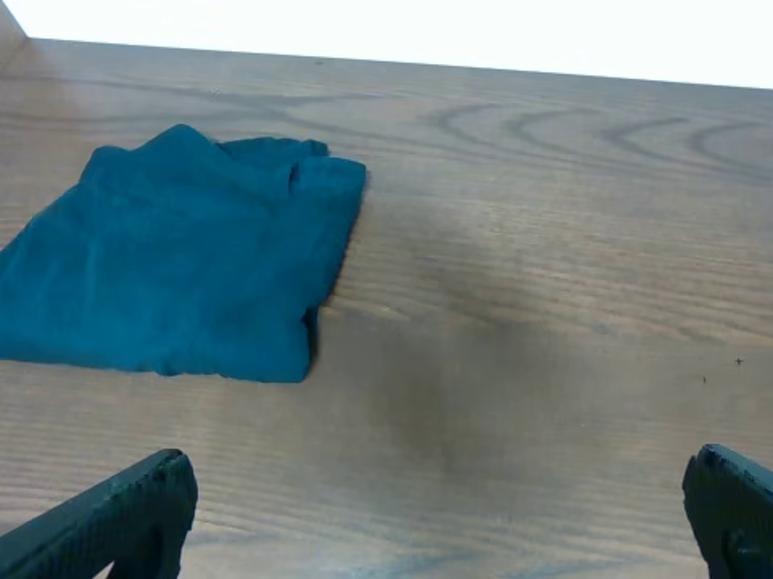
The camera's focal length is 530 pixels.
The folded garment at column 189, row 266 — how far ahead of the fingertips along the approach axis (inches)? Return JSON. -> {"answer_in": 12.8}
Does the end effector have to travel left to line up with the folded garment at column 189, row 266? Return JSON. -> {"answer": true}
